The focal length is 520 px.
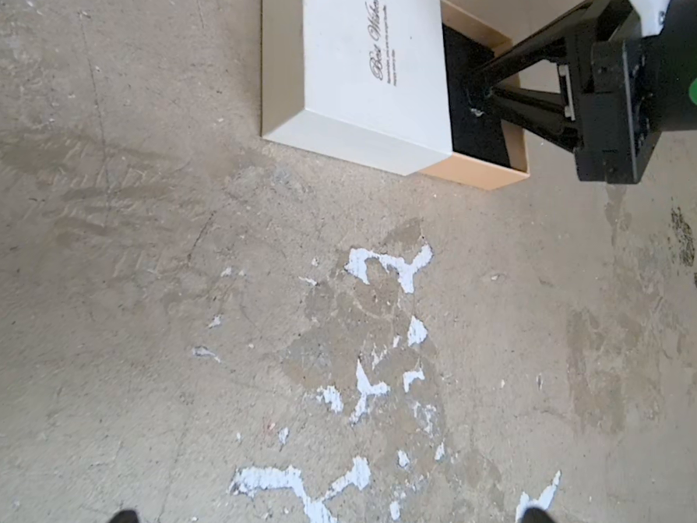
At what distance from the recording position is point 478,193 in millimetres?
333

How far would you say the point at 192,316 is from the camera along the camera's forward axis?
20.6cm

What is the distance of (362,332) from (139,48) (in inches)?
6.05

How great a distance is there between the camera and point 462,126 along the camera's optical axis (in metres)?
0.301

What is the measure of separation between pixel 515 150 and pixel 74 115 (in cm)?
24.4

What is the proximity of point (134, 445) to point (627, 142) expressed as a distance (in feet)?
0.763

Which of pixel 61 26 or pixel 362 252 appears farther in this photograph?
pixel 362 252

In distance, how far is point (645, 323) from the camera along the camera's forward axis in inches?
17.51

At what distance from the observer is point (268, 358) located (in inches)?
8.82

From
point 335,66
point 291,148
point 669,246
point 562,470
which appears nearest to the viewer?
point 335,66

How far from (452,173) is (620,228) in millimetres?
223

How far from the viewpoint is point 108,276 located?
19.0cm

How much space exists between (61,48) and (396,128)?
0.140m

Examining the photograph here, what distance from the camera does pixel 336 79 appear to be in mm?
225

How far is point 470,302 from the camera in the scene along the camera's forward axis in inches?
12.28

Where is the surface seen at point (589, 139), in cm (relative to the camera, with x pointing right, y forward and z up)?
(11.1, 24.4, 5.3)

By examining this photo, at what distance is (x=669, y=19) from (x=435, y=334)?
17.5 centimetres

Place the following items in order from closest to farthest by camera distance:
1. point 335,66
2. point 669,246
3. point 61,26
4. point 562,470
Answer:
point 61,26
point 335,66
point 562,470
point 669,246

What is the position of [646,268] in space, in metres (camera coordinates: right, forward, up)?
(0.261, 0.465, -0.005)

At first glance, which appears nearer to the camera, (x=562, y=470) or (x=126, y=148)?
(x=126, y=148)

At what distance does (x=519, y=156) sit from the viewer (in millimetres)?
322

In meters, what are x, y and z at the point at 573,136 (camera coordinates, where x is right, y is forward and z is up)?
(0.118, 0.275, 0.062)

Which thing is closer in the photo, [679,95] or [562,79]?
[679,95]
